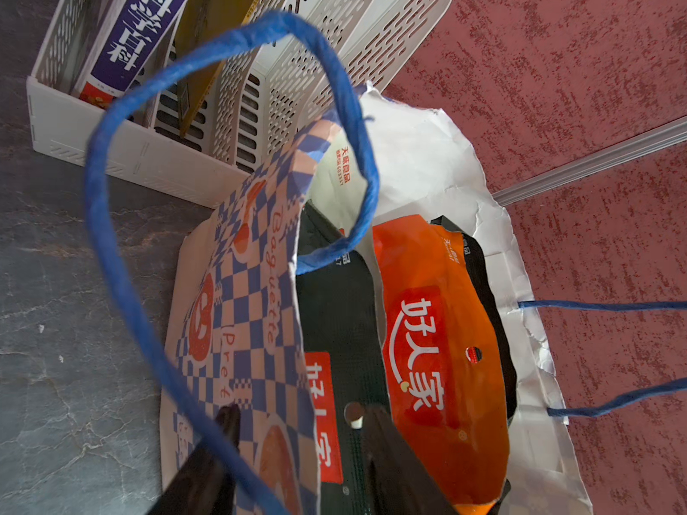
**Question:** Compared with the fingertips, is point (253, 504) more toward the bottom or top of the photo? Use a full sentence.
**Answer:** Point (253, 504) is closer to the bottom edge than the fingertips.

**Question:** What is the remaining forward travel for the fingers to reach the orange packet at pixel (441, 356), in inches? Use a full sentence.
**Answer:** The axial distance from the jaws to the orange packet at pixel (441, 356) is 2.9 in.

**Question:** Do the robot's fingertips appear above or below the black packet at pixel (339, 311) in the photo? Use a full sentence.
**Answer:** In the photo, the robot's fingertips are below the black packet at pixel (339, 311).

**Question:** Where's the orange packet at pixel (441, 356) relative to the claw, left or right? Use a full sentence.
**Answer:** The side of the gripper that the orange packet at pixel (441, 356) is on is the right.

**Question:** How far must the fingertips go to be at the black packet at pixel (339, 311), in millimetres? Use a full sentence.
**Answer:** The distance separating the black packet at pixel (339, 311) from the fingertips is 45 mm.

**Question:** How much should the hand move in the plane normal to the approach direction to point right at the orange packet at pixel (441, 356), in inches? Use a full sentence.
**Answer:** To center the orange packet at pixel (441, 356) on the tool axis, the gripper moves 3.5 in right and 1.9 in down.

